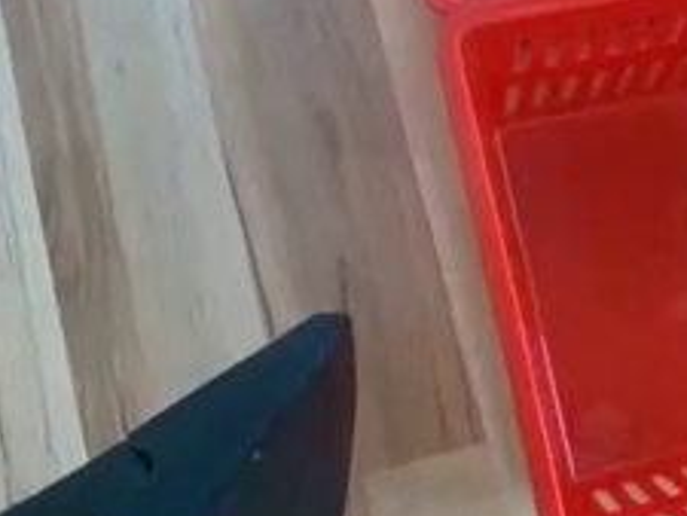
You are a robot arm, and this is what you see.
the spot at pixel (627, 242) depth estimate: 23.8 centimetres
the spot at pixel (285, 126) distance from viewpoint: 24.9 centimetres
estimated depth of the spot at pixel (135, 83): 25.2 centimetres
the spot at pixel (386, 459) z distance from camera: 23.7 centimetres
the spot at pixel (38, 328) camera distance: 24.5 centimetres
